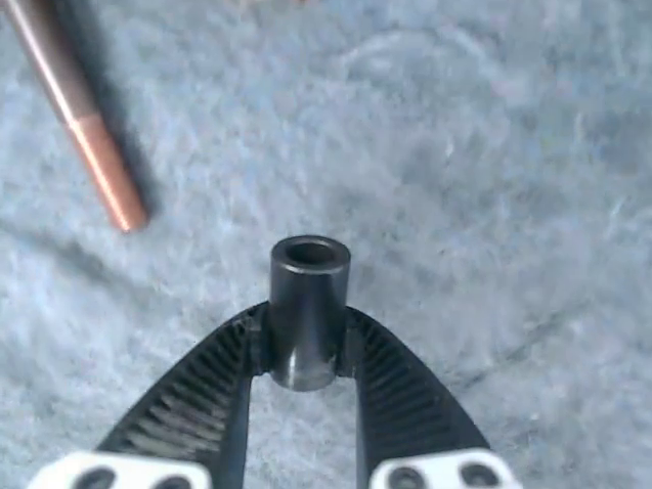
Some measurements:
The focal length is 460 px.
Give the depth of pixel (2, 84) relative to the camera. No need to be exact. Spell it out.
twelve centimetres

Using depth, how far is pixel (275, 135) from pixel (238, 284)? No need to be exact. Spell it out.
four centimetres

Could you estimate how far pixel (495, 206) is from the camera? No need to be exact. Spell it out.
thirteen centimetres

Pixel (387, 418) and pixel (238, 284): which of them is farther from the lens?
pixel (238, 284)

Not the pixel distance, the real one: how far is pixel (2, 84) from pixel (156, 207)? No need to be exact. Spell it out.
five centimetres

